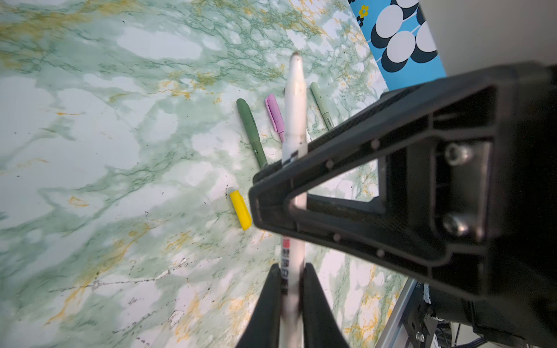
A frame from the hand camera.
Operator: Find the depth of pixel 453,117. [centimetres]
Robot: 5.4 cm
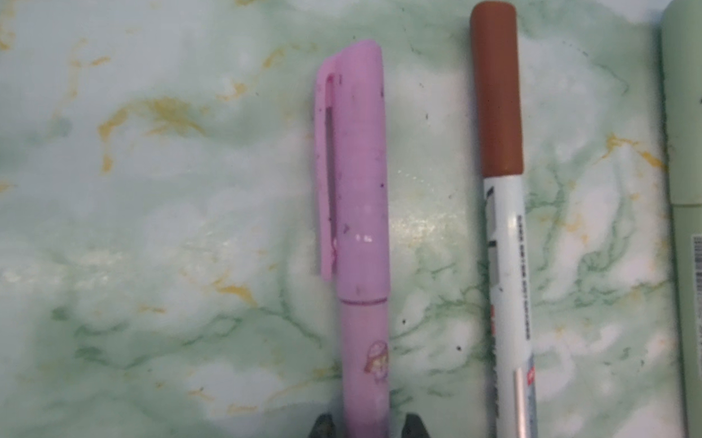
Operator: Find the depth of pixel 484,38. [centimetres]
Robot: 9.6 cm
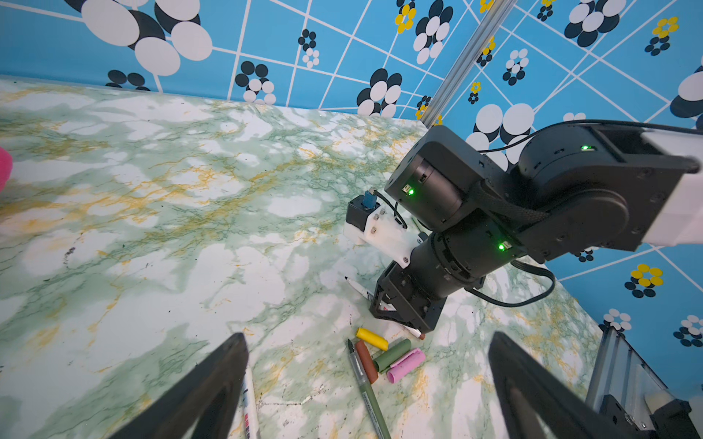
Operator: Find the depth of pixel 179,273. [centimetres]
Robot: 25.9 cm
